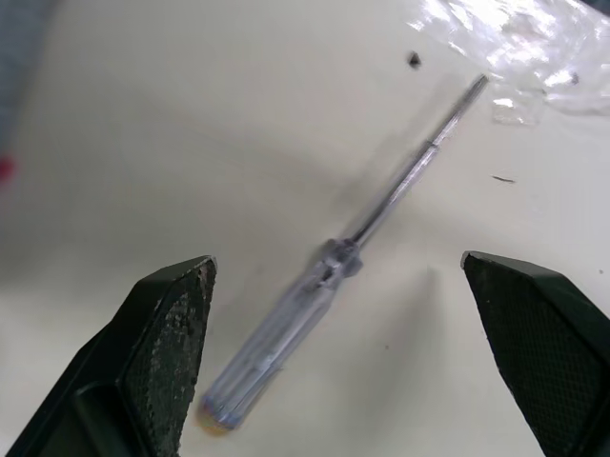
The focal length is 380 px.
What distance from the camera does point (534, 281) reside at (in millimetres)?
72

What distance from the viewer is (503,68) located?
0.359 ft

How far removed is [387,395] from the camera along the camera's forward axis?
112 mm

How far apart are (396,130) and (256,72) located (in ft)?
0.141

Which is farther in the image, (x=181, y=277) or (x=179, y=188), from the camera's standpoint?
(x=179, y=188)

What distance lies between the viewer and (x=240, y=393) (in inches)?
4.26

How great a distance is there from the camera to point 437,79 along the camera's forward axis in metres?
0.108

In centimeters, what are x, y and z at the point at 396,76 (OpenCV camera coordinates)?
(2.6, -4.5, 10.7)

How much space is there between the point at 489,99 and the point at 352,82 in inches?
1.62

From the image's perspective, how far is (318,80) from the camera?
10.6 cm

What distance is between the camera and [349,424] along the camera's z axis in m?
0.112

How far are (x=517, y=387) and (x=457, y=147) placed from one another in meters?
0.066

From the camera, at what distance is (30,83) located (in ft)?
0.309

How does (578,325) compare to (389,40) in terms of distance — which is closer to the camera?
(578,325)

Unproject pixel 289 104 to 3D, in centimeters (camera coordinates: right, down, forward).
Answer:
(-0.5, -3.6, 10.6)

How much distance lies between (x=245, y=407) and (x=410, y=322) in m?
0.055

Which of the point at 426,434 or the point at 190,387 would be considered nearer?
the point at 190,387
